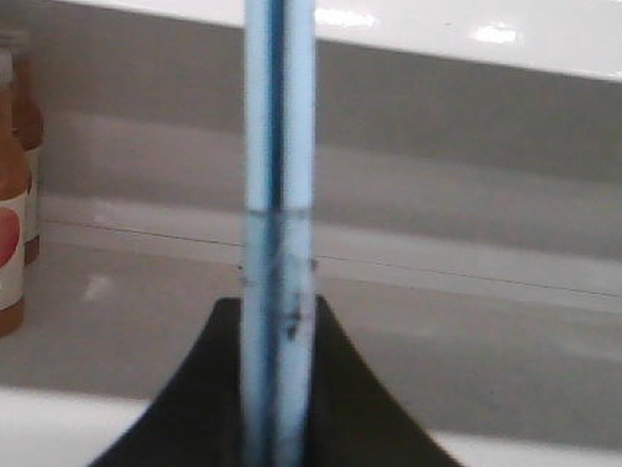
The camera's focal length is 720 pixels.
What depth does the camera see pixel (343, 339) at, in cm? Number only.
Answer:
9.9
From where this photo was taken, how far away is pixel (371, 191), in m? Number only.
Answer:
0.634
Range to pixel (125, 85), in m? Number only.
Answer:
0.580
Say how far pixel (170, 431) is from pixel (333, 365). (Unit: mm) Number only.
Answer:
23
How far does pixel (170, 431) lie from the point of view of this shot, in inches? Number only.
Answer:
3.0
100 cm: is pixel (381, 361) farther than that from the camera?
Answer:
no
